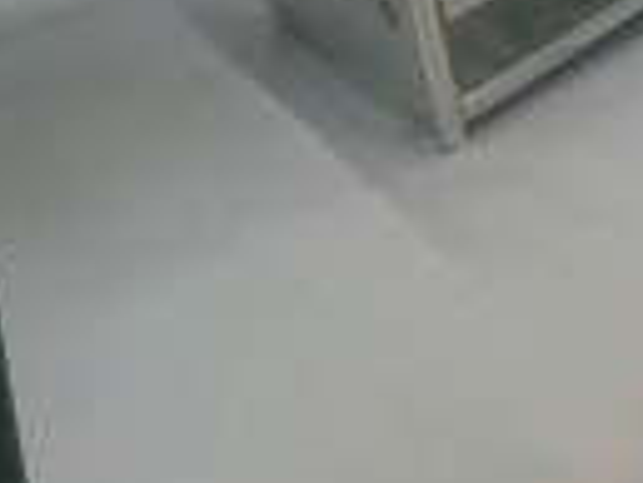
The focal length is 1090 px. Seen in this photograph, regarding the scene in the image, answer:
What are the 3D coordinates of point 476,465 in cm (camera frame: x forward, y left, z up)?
(21.1, -3.1, -4.5)

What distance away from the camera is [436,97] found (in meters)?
0.276

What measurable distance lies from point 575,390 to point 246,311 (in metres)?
0.084

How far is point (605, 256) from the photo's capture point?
0.245 metres

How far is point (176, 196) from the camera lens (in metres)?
0.305

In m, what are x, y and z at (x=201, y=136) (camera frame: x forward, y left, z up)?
(0.324, 0.033, 0.030)

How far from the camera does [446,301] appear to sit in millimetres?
248

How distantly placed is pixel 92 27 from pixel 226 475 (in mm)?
211

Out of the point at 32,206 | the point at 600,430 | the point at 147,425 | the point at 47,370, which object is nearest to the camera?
the point at 600,430

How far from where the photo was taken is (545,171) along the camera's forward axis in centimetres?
27.2

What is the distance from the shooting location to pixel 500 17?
0.282 m

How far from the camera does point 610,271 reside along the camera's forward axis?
241mm

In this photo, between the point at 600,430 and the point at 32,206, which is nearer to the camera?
the point at 600,430

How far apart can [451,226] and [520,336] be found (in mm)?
43

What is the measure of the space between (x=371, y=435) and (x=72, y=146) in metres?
0.157

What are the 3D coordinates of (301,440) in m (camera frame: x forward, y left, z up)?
(0.228, 0.004, -0.042)

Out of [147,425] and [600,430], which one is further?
[147,425]

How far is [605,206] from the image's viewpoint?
10.12 inches

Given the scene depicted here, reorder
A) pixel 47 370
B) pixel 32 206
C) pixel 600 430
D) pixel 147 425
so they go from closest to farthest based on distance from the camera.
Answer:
pixel 600 430
pixel 147 425
pixel 47 370
pixel 32 206

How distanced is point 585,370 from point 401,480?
45 millimetres

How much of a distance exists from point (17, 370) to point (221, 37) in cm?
14.2

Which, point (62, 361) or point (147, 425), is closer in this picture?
point (147, 425)

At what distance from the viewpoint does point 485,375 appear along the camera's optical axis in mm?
228
